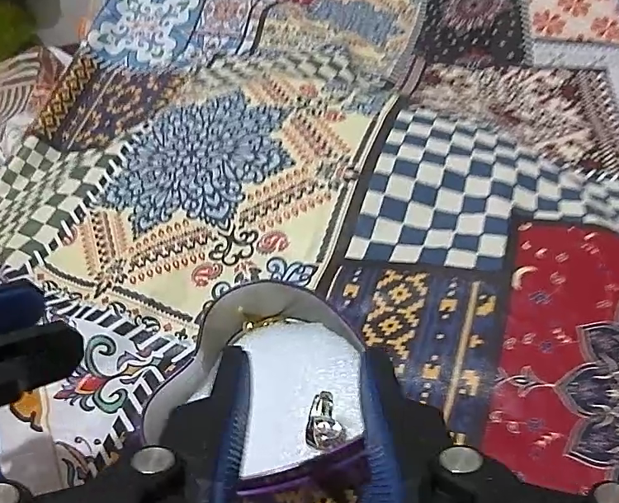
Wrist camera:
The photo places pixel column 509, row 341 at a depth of 214 millimeters.
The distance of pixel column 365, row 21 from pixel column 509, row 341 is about 514 millimeters.
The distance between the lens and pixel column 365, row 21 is 604 millimeters.
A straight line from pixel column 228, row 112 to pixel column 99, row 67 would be 277 millimeters long.
